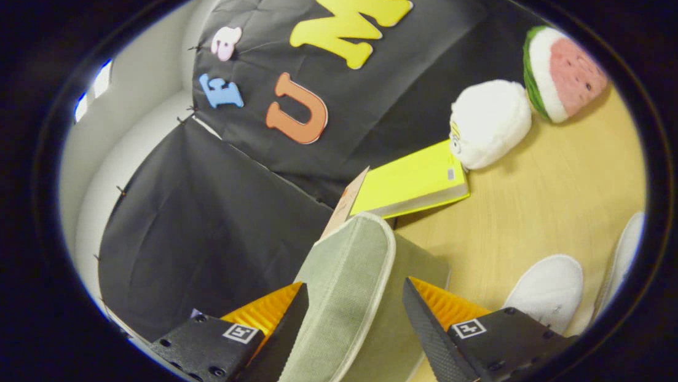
In the real scene, the point at (242,216) and the point at (340,178) are separated by 55.4 centimeters, point to point.
The black cloth wall @ (214,231) is at a depth of 86.4 centimeters.
The point at (295,63) appears at a camera distance of 55.6 centimeters.
The z-distance from the camera to the point at (283,66) is 58.0 centimeters.
Looking at the point at (242,216) and the point at (487,261), the camera sits closer to the point at (487,261).
The scene depth at the point at (340,178) is 86.5 centimeters.
Measured from the camera, the point at (472,296) is 17.3 centimeters away.
